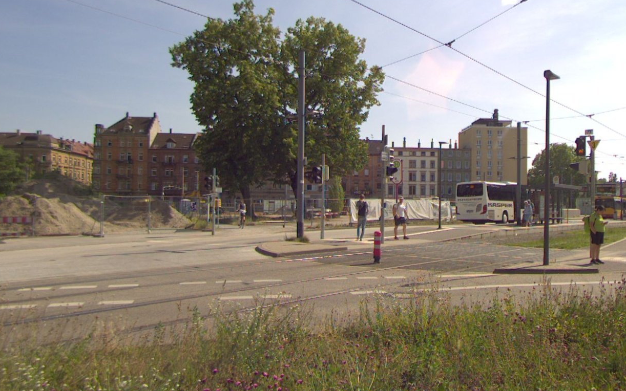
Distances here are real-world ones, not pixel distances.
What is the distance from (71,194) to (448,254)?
32.4 metres

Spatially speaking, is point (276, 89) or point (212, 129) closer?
point (276, 89)

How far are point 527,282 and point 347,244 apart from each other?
8.85 metres

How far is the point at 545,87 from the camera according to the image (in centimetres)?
1203

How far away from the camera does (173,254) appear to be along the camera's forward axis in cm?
1479

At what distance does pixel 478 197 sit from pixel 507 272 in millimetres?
26389

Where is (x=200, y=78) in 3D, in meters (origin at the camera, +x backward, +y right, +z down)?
(-50.95, -11.01, -11.18)

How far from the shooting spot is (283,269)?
37.4 feet

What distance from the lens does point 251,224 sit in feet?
107

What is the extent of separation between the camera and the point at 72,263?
12681 millimetres

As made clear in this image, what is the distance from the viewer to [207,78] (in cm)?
4961

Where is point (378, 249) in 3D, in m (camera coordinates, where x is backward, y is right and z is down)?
(-15.99, 2.13, 1.66)

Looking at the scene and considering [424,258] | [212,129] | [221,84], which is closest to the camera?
[424,258]

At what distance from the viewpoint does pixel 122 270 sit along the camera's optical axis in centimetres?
1130

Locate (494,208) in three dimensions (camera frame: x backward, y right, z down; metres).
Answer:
(-36.80, 13.58, 0.90)

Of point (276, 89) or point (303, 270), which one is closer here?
point (303, 270)

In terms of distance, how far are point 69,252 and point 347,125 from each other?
36.6 meters

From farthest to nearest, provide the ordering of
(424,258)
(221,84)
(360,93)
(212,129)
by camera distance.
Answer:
(360,93), (212,129), (221,84), (424,258)

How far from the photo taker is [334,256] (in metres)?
14.0

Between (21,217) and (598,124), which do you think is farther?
(21,217)

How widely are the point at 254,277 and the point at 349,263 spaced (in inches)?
115

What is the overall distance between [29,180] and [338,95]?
30846mm

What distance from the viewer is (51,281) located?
9.71 meters
